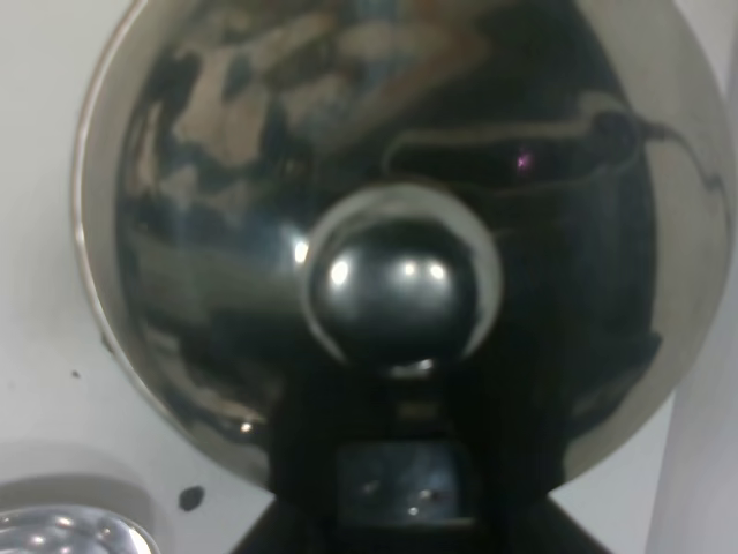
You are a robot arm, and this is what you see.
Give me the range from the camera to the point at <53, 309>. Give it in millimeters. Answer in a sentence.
Looking through the camera, the point at <53, 309> is about 180 millimeters away.

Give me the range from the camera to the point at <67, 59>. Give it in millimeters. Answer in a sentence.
Looking through the camera, the point at <67, 59> is about 157 millimeters away.

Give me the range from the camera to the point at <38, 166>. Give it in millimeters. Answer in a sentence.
Looking through the camera, the point at <38, 166> is about 163 millimeters away.

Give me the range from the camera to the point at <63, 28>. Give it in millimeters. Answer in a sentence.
Looking through the camera, the point at <63, 28> is about 154 millimeters away.

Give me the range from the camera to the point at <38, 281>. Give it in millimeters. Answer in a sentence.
Looking through the camera, the point at <38, 281> is about 175 millimeters away.

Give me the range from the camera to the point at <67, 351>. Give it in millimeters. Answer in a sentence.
Looking through the camera, the point at <67, 351> is about 187 millimeters away.

